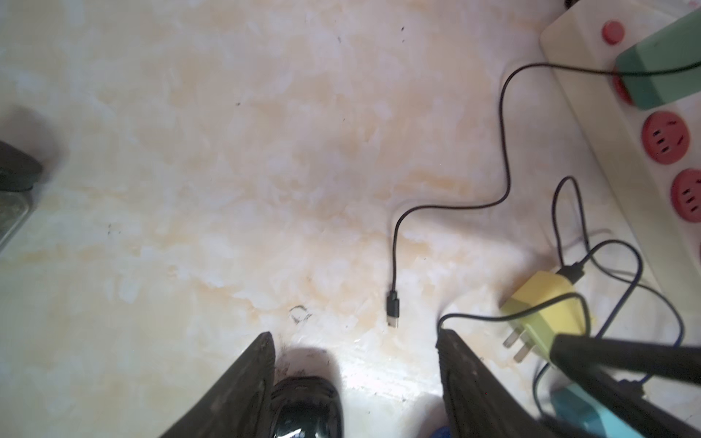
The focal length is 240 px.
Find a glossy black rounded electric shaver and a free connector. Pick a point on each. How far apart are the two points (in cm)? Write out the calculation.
Glossy black rounded electric shaver: pixel (303, 405), depth ≈ 14.3 cm
Free connector: pixel (393, 308), depth ≈ 17.9 cm
Offset across the image ≈ 7.1 cm
Depth offset = 17.9 - 14.3 = 3.6 cm
Straight-line distance = sqrt(offset across the image^2 + depth offset^2) = sqrt(7.1^2 + 3.6^2) = 8.0 cm
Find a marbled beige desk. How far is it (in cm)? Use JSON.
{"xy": [227, 152], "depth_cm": 17.7}
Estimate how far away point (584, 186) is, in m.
0.201
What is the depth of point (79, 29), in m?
0.172
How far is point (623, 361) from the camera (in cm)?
9.3
